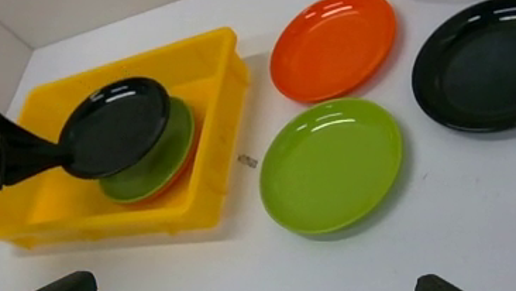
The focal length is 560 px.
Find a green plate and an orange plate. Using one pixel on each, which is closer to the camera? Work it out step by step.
Green plate: at (333, 163), depth ~ 55.3 cm
Orange plate: at (339, 41), depth ~ 62.1 cm
Comparison: 55.3 < 62.1
Closer to the camera: green plate
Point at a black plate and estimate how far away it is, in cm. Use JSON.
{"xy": [505, 60], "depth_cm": 50.4}
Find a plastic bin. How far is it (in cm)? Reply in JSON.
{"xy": [51, 208], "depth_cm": 76.1}
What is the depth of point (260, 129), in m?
0.630
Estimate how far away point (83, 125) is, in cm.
69.5
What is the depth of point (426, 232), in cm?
47.5
